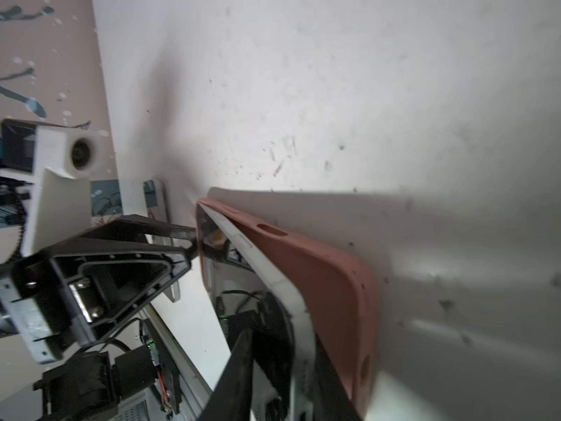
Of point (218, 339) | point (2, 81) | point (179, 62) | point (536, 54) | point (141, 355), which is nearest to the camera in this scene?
point (536, 54)

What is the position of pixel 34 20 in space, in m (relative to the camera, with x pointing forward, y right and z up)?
(0.524, -0.556, 0.404)

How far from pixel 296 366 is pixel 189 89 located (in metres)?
0.193

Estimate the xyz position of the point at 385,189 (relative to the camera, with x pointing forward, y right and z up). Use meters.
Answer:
(0.080, 0.036, 0.007)

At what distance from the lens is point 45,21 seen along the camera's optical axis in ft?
1.757

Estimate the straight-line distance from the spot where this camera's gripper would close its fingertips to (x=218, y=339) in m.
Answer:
0.149

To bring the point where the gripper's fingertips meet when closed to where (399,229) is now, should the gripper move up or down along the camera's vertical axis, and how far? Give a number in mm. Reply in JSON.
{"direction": "up", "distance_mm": 43}

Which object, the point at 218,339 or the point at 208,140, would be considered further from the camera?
the point at 218,339

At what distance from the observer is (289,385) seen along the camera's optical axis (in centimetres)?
6.7

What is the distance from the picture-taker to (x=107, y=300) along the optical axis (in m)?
0.162

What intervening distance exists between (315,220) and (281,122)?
0.152 feet

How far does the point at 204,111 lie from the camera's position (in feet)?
0.561

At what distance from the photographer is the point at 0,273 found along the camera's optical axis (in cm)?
13.8

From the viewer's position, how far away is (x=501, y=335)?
6.4cm

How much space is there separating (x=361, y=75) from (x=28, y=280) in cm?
21.2

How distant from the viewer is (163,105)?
0.238m

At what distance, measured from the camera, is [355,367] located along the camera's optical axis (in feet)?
0.269

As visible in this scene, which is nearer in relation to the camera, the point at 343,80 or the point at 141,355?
the point at 343,80

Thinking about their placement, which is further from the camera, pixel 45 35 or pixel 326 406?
pixel 45 35

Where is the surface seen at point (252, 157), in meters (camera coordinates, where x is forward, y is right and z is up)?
(0.133, -0.016, 0.028)

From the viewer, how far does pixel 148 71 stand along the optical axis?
264mm

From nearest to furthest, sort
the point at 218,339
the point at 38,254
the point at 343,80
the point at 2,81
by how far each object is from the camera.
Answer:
the point at 343,80, the point at 38,254, the point at 218,339, the point at 2,81

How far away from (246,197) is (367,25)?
9.7 centimetres

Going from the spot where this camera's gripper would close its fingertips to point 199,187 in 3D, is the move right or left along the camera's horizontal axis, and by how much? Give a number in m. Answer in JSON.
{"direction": "left", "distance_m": 0.067}

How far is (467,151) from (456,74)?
1.9cm

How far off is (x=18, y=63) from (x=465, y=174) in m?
0.827

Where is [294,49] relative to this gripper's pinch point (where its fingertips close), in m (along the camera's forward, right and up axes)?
(0.005, 0.008, 0.113)
